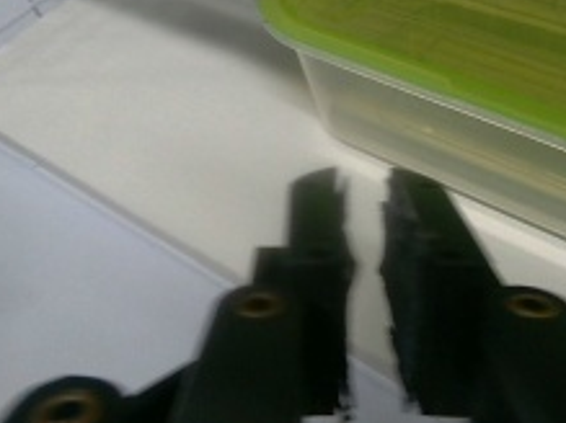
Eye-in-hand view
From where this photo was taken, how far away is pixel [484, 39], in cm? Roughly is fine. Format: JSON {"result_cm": 20}
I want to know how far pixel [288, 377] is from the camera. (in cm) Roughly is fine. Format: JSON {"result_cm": 6}
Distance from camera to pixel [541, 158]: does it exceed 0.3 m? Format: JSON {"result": false}
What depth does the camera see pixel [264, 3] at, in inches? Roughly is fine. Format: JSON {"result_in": 6}
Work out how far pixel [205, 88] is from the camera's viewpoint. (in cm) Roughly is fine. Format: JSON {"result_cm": 20}
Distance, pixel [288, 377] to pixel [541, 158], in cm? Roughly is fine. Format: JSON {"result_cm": 10}
